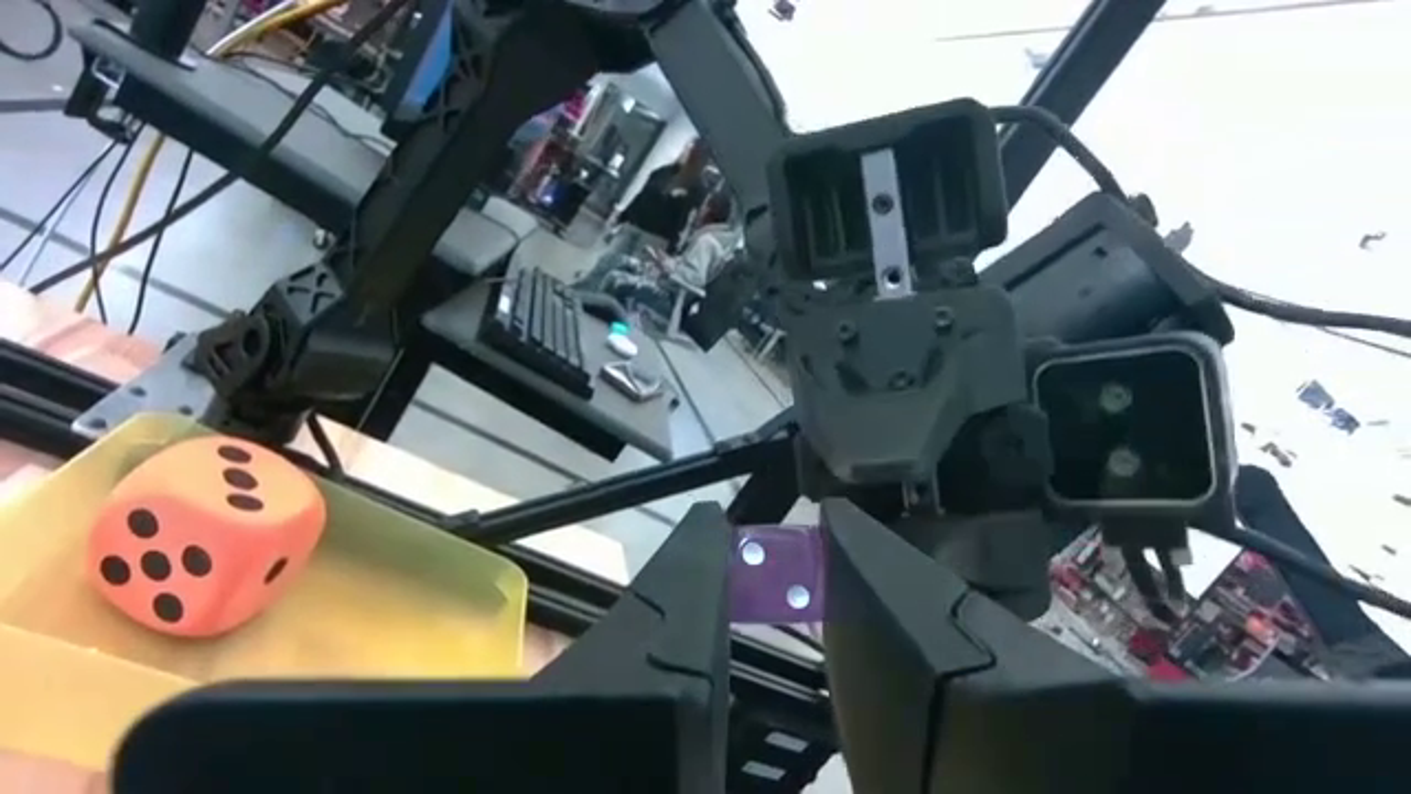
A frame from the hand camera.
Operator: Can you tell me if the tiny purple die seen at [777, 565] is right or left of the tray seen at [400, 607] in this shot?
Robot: right
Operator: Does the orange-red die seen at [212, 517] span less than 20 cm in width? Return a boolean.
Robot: true
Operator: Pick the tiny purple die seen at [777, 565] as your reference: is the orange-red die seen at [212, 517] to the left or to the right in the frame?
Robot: left
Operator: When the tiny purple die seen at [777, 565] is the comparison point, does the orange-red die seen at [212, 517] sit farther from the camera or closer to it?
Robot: farther
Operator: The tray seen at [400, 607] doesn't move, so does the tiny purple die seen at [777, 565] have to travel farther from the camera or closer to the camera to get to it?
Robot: farther
